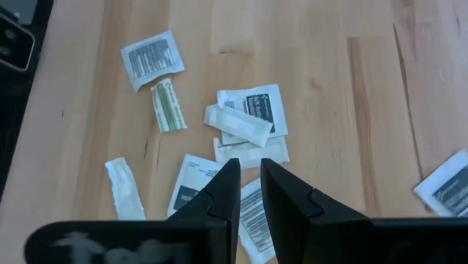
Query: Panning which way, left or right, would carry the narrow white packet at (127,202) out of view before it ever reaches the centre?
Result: right
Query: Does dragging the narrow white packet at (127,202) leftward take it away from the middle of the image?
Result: yes
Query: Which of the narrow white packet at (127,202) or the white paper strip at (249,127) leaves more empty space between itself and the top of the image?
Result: the narrow white packet
